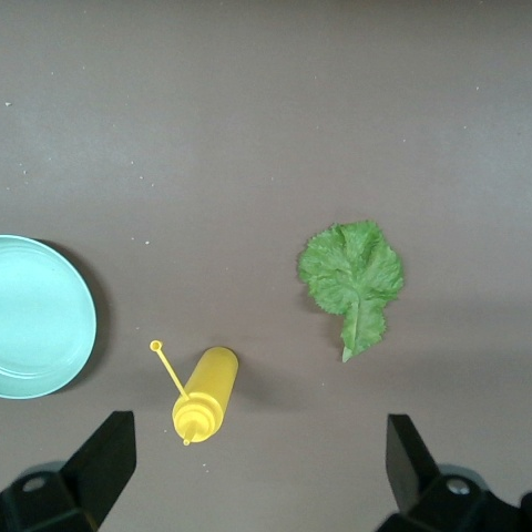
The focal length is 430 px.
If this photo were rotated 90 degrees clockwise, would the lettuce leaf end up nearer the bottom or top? Bottom.
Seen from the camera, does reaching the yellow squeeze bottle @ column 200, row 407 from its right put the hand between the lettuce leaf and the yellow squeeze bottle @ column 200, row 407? Yes.
